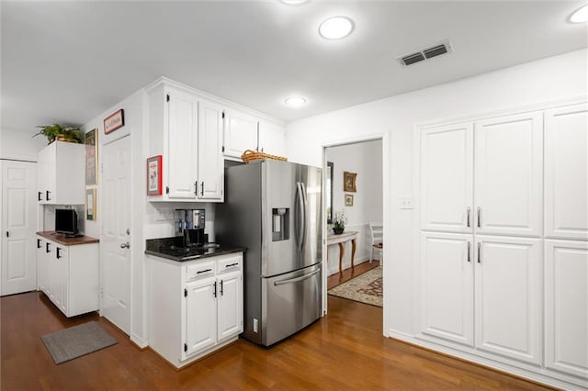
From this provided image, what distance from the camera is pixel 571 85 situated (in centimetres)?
212

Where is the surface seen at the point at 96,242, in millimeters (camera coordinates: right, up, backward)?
(-2530, -605, -3529)

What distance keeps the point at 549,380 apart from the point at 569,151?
177 centimetres

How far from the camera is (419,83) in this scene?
2674 millimetres

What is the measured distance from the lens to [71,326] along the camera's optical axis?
3170 millimetres

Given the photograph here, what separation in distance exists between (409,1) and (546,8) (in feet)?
2.79

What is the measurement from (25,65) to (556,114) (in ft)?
14.0

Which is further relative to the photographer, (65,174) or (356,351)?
(65,174)

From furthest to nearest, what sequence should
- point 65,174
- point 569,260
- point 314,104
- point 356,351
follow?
point 65,174, point 314,104, point 356,351, point 569,260

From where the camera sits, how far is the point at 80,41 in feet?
6.37

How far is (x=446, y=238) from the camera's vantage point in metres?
2.62

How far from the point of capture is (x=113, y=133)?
324cm

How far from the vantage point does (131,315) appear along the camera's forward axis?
2.84 m

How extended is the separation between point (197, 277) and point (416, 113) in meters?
2.66

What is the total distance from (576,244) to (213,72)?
10.5ft

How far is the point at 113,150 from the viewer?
3.25 meters

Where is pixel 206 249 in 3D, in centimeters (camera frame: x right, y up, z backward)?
(-88, -54, -276)

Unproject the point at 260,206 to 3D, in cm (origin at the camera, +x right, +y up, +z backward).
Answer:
(-33, -11, -276)

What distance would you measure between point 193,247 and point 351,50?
2290mm

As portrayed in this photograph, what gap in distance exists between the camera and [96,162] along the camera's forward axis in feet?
11.8

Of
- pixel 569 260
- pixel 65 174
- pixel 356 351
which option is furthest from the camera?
pixel 65 174

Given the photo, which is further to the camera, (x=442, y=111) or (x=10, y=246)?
(x=10, y=246)
